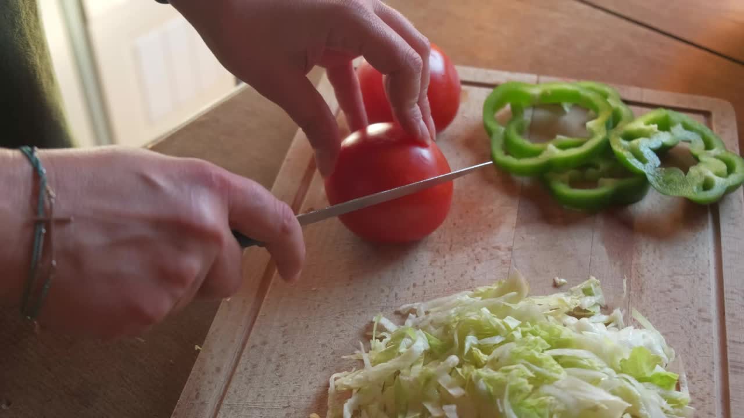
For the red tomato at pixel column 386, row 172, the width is three inches.
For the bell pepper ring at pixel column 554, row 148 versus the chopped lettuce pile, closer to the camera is the chopped lettuce pile.
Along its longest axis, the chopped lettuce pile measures seven inches.
